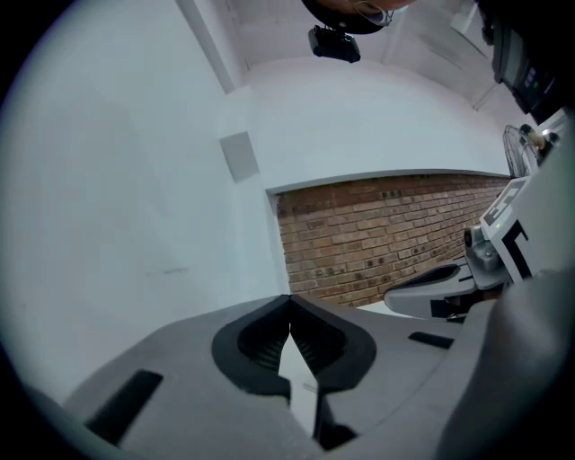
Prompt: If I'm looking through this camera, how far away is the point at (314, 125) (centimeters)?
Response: Depth: 75.6 cm.

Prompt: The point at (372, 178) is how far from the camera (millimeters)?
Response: It's 824 mm away.

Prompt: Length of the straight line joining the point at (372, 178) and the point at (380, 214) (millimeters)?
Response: roughly 259 mm

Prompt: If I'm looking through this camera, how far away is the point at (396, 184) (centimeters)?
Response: The point at (396, 184) sits about 79.7 cm away.

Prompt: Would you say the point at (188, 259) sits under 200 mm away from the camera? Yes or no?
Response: no

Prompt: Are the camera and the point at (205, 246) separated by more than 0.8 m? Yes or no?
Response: no

